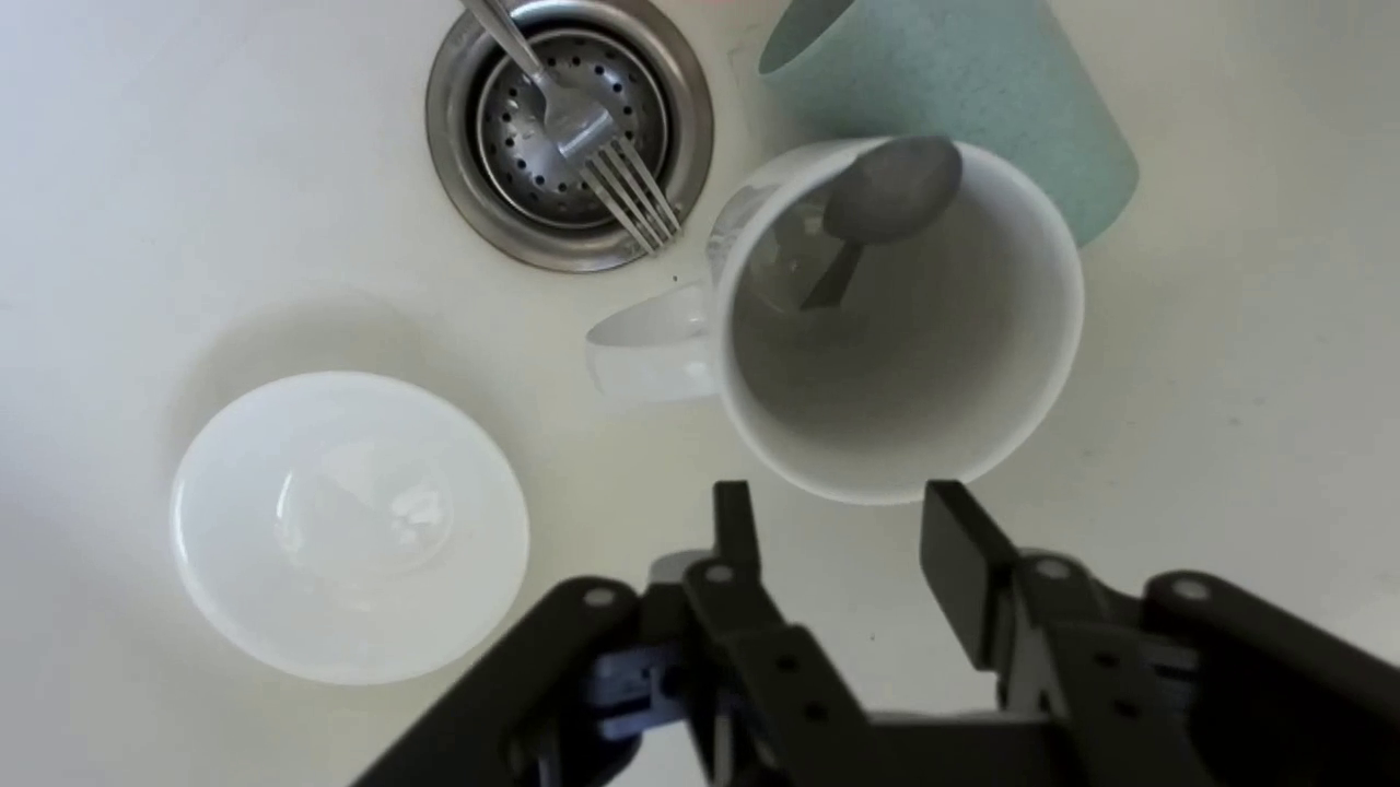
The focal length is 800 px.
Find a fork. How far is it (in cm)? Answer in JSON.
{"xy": [580, 126], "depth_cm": 32.7}
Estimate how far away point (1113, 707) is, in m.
0.083
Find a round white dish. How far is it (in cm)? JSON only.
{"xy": [350, 536], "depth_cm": 34.8}
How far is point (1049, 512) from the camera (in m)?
0.406
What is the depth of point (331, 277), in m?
0.333
